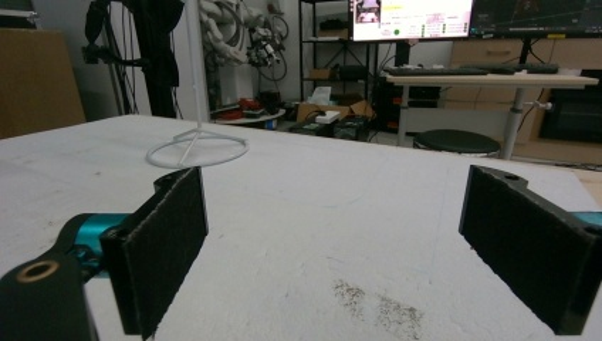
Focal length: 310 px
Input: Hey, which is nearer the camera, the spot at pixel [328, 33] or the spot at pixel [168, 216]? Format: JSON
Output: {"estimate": "spot at pixel [168, 216]"}
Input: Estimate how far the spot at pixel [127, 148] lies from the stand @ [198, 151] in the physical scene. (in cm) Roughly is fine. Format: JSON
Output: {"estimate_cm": 11}
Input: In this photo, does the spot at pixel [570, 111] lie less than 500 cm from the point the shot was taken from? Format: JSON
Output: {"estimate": true}
